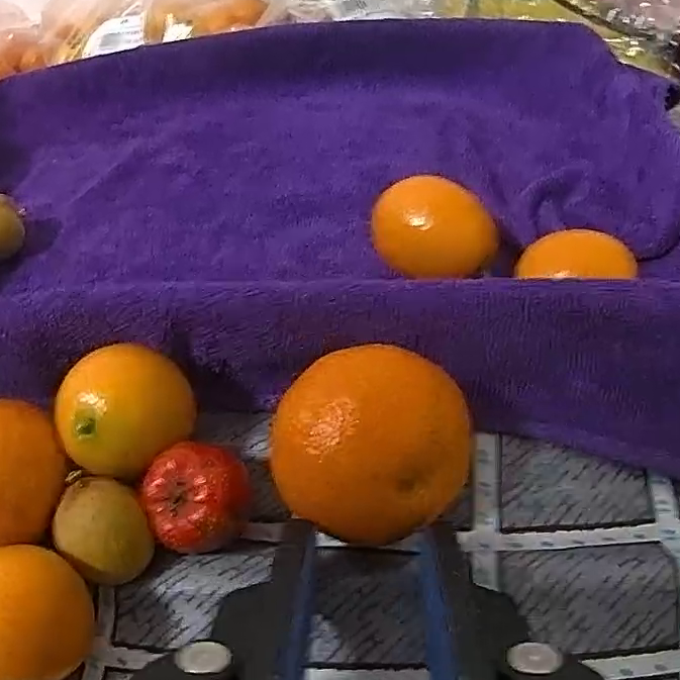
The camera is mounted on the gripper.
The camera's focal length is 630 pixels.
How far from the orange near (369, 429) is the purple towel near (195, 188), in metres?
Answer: Around 0.161 m, point to point.
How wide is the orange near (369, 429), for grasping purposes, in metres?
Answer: Maybe 0.039 m.
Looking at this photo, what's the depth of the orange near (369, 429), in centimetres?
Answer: The depth is 11.3 cm.
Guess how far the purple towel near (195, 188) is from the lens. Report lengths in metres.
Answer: I'd estimate 0.231 m.
